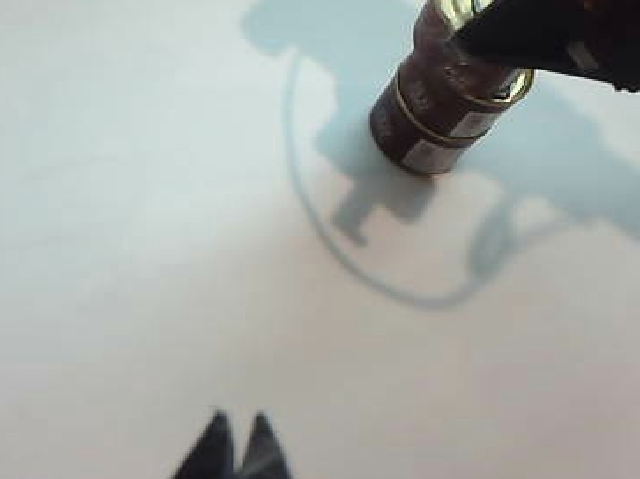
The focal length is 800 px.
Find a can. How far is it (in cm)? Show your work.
Pixel: (448, 95)
Endpoints: (413, 37), (525, 92)
Size in pixels = sqrt((525 - 413)^2 + (92 - 37)^2) = 125 px
Physical size ≈ 5.5 cm
Depth = focal length * physical size / size in pixels = 800 * 5.5 / 125 = 35.2 cm
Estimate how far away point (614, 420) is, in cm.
36.8
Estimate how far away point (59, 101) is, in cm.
36.2
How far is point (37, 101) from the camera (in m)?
0.36
